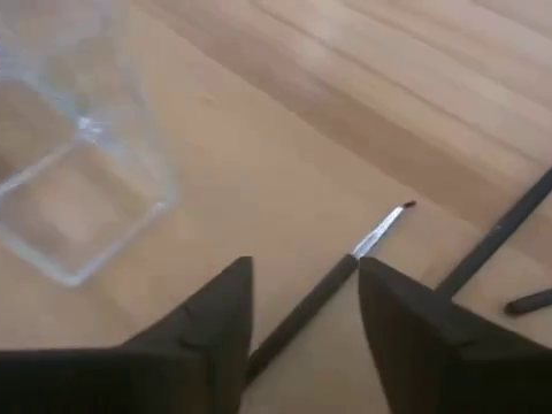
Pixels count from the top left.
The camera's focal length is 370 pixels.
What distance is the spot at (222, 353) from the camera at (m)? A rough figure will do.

about 0.07 metres

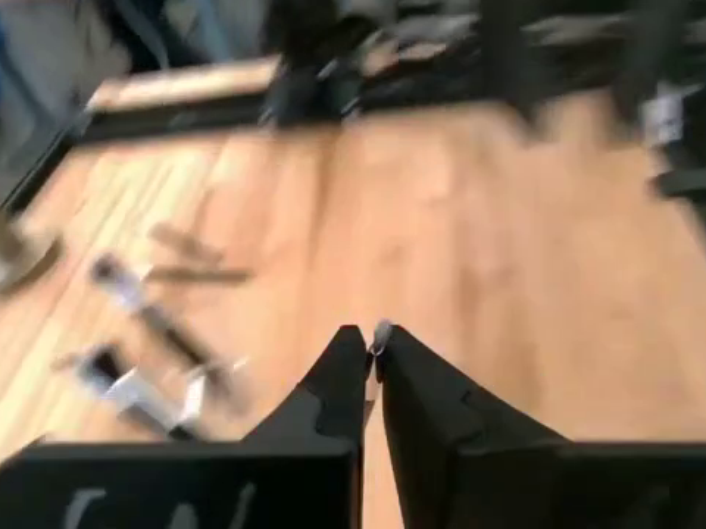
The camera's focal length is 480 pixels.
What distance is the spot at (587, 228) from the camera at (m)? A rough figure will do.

about 0.42 metres

